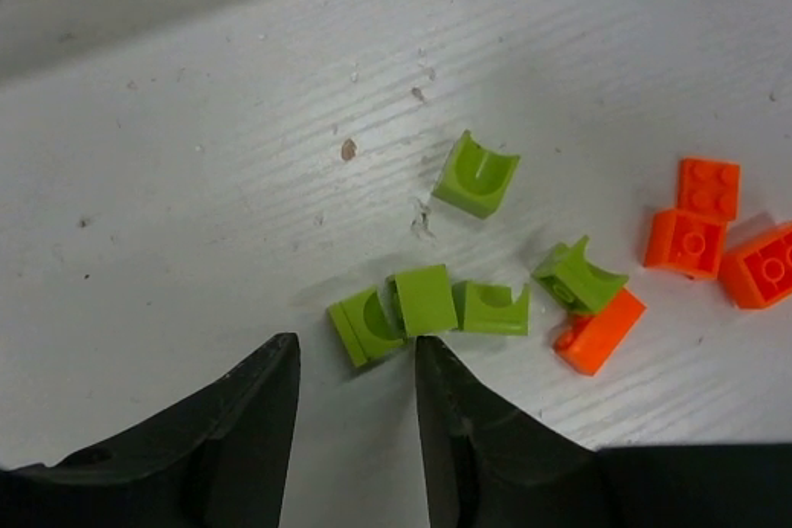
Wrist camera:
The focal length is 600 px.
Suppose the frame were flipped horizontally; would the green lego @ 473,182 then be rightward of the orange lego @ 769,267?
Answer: Yes.
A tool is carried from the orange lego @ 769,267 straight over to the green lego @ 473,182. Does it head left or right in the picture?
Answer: Left.
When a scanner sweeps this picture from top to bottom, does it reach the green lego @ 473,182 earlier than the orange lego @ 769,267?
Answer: Yes.
